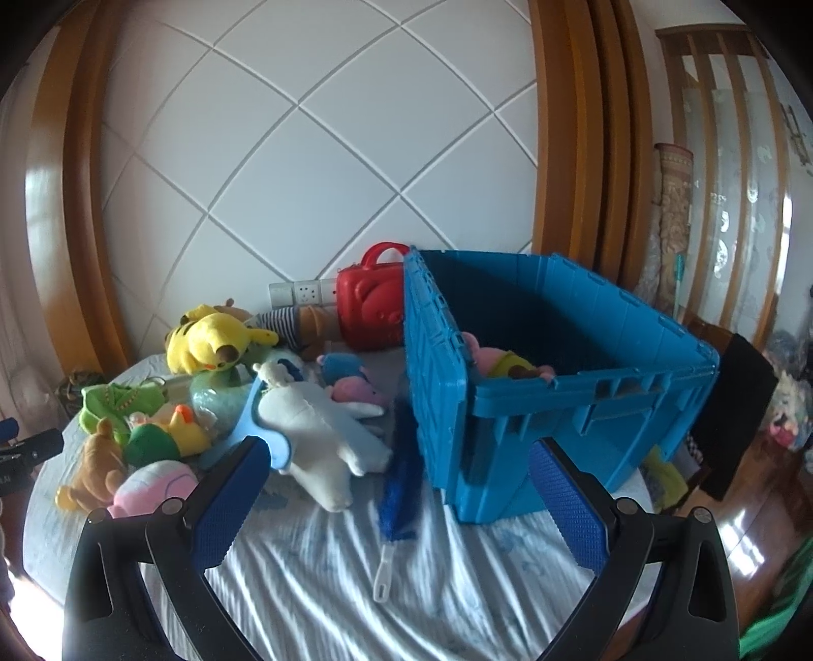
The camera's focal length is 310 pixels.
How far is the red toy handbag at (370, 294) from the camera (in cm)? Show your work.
Physical size ≈ 29.9 cm
Edges: (367, 350), (373, 245)
Size in pixels = sqrt((373 - 367)^2 + (350 - 245)^2) = 105 px
Distance from the camera = focal length * physical size / size in pixels = 310 * 29.9 / 105 = 88.3 cm
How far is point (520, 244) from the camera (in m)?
0.98
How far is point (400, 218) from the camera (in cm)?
89.2
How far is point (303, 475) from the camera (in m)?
0.44
